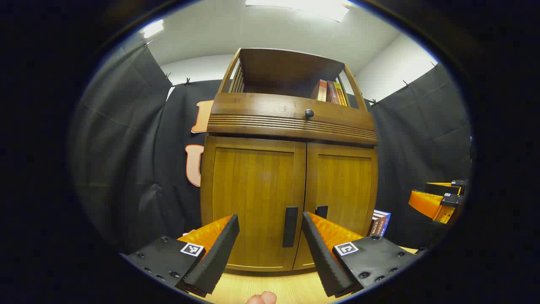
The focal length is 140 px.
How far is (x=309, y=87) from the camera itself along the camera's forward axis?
78.2cm

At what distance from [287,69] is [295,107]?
0.493m

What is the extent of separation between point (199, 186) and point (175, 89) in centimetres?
102.2

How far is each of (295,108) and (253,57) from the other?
1.676 ft

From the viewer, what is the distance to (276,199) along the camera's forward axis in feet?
1.094

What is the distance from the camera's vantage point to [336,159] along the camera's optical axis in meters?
0.367

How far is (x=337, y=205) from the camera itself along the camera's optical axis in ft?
1.131

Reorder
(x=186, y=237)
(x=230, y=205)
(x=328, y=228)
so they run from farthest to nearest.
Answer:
(x=230, y=205), (x=328, y=228), (x=186, y=237)

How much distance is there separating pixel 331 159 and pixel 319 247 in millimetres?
335

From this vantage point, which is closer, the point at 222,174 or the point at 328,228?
the point at 328,228

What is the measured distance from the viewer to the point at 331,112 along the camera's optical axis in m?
0.385

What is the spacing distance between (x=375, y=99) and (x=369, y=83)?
370 mm

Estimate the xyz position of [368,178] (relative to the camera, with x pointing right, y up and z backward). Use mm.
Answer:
(324, -89, -345)

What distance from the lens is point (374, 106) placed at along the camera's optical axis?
107.9 cm

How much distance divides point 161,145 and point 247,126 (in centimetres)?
84.8

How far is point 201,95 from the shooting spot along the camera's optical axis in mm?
930

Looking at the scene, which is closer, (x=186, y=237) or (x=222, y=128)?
(x=186, y=237)

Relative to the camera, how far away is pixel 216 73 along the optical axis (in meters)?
1.042

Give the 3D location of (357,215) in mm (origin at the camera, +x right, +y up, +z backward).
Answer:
(287, -226, -330)

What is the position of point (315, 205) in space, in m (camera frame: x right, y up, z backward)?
(0.129, -0.163, -0.339)

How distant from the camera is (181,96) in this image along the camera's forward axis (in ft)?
2.986

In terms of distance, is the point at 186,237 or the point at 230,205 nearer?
the point at 186,237

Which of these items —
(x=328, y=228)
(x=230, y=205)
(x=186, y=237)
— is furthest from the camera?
(x=230, y=205)
